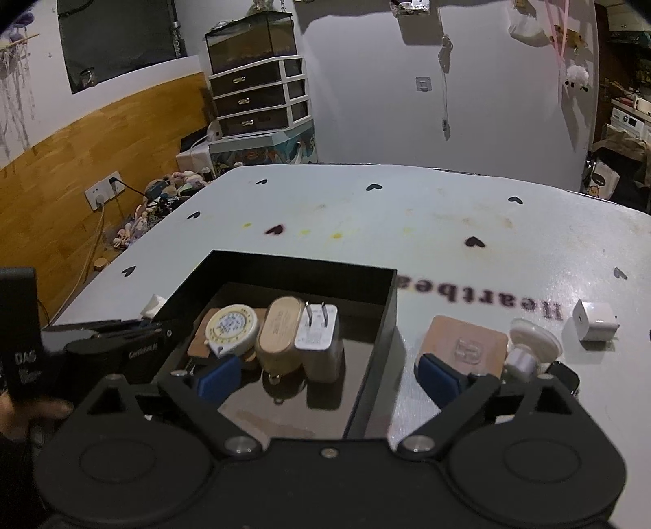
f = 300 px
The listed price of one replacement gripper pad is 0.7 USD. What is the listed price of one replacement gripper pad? The listed price is 0.7 USD.
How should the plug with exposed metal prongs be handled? It should be gripped by its plastic body so that the metal prongs are not bent.
Is distance camera to the white plug charger at pixel 320,338 smaller than 46 centimetres? Answer yes or no. Yes.
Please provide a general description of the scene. A dark gripper with blue pads is positioned above a white table decorated with small dark hearts and printed lettering. An open dark box on the table holds several small items, while a few others lie to its right. A drawer unit stands against the pale wall in the background.
What distance separates the white suction cup at pixel 533,340 from the camera? Use a full sentence. The white suction cup at pixel 533,340 has a depth from the camera of 19.2 centimetres.
How far is the tan oval case at pixel 281,331 located from the white plug charger at pixel 320,338? Use a full sentence. The tan oval case at pixel 281,331 and the white plug charger at pixel 320,338 sit about 3.9 centimetres from each other.
What's the depth to the round tape measure at pixel 231,331? Use a full sentence. In this image, the depth of the round tape measure at pixel 231,331 is roughly 24.7 centimetres.
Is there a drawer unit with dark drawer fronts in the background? Yes, a drawer unit with dark fronts stands near the wall.
